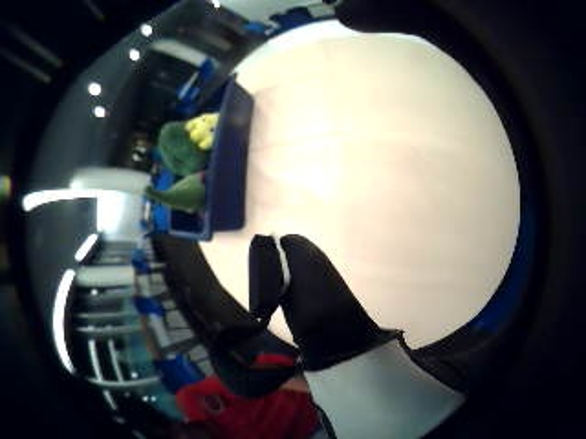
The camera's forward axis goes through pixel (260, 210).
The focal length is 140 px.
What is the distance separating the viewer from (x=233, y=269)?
31.3 centimetres

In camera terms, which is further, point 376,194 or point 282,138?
point 282,138

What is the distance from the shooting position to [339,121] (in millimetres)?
182

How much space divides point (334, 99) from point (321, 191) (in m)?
0.168

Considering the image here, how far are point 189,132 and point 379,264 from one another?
405 millimetres

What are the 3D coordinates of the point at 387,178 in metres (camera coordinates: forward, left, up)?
(0.140, -0.163, 0.041)

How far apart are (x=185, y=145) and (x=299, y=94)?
255 millimetres

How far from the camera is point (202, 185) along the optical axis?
0.215m

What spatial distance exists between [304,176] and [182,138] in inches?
10.03

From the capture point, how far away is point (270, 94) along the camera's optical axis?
0.924 feet

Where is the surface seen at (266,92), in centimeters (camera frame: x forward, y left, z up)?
(28.9, -1.5, 29.7)

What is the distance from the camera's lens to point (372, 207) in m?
0.153

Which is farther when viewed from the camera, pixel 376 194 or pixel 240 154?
pixel 240 154

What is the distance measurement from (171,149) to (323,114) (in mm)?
298

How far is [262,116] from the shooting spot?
11.37 inches

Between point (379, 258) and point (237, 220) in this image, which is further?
point (237, 220)

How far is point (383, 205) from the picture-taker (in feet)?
0.469

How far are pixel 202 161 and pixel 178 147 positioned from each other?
0.200 feet

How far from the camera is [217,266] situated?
35.5 cm

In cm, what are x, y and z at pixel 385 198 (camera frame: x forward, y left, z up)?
(14.2, -15.8, 1.5)

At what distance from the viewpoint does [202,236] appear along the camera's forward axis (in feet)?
0.694
